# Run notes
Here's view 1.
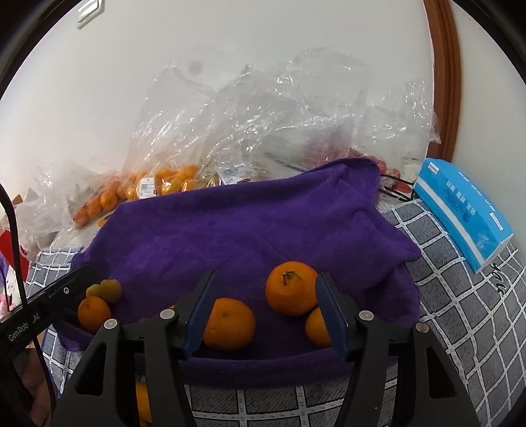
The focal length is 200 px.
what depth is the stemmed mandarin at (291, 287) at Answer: 13 cm
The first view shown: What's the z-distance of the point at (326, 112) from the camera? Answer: 20 cm
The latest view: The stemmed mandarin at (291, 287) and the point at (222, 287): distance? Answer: 7 cm
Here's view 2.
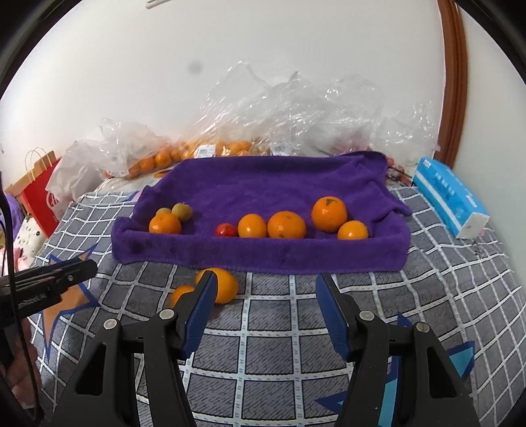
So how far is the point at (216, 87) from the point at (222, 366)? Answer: 45 cm
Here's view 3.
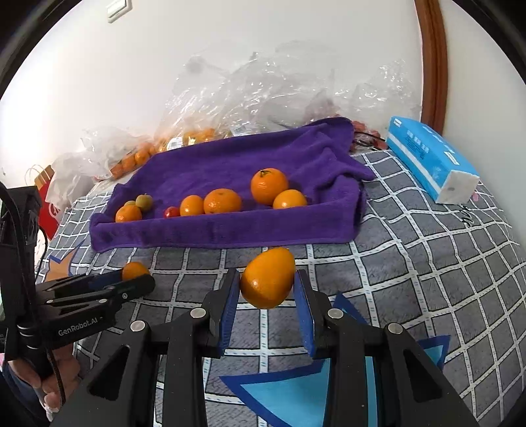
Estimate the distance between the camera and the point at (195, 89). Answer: 35 cm
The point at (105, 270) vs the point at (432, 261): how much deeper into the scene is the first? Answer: 5 cm
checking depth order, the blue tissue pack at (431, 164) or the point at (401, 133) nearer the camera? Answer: The blue tissue pack at (431, 164)
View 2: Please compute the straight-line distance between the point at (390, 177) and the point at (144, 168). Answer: 53 cm
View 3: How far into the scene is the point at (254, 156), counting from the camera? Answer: 33 cm
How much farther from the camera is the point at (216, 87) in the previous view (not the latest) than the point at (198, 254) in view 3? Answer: 14 cm
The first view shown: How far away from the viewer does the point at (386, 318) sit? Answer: 11 cm
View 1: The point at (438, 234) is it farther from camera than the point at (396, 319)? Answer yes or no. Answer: Yes
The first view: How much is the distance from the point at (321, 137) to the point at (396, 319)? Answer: 22 cm
